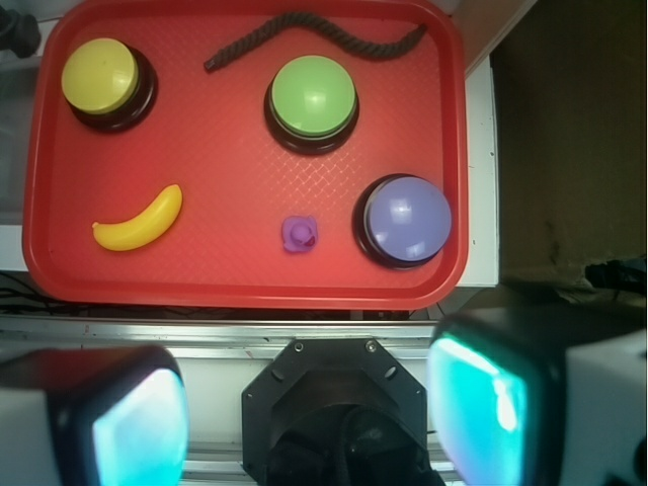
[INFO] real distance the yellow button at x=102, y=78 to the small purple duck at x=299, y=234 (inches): 9
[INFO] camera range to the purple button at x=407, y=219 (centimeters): 28
